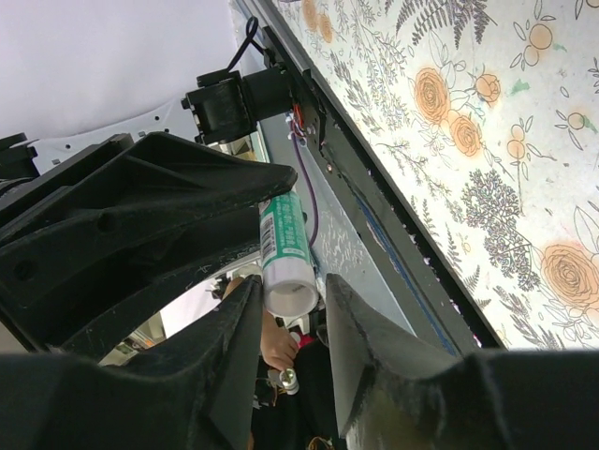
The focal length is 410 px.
**Question:** Report the depth value at the spot at pixel (518, 110).
1. 12 inches 2. 17 inches 3. 6 inches 4. 9 inches
**Answer:** 4

**Question:** Give me the depth of the spot at pixel (569, 137).
1. 25 inches 2. 4 inches 3. 8 inches 4. 14 inches
**Answer:** 3

**Question:** i need the depth for the spot at pixel (403, 62)
1. 5 inches 2. 3 inches 3. 8 inches 4. 12 inches
**Answer:** 4

